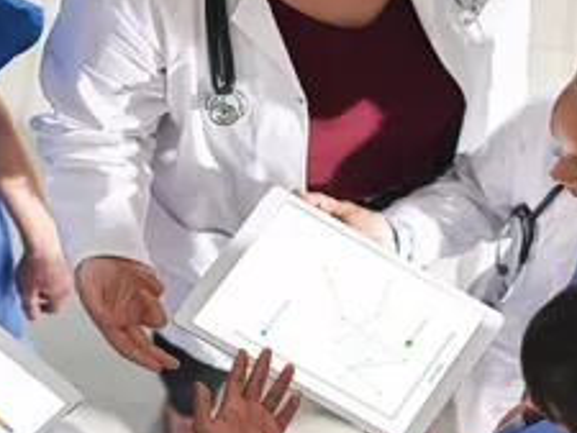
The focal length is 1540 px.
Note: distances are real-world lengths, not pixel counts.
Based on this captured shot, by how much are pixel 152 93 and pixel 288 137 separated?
192 millimetres

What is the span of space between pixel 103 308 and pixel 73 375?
79 cm

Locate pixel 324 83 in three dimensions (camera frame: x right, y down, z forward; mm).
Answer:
(48, -176, 2045)

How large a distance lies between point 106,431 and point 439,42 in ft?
3.92

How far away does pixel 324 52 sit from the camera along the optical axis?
2.01 m

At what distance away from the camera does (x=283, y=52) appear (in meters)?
1.97

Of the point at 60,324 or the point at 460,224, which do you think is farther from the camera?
the point at 60,324

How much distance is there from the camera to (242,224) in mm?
2228

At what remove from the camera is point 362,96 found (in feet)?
6.82

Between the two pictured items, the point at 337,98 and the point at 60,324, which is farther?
the point at 60,324

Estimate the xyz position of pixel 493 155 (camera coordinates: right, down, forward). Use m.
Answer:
(0.28, -0.08, 2.12)

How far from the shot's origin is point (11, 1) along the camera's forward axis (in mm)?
2165

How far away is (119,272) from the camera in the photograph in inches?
85.2

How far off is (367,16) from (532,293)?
44 cm

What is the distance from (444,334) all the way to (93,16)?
0.61 metres

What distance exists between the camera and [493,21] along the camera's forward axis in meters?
1.98

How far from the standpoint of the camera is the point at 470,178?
219 cm

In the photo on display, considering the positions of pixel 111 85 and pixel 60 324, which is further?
pixel 60 324

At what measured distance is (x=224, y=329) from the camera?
1992 millimetres

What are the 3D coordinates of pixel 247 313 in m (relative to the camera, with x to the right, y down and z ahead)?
(-0.05, 0.13, 2.00)

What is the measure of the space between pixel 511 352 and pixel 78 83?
72 centimetres
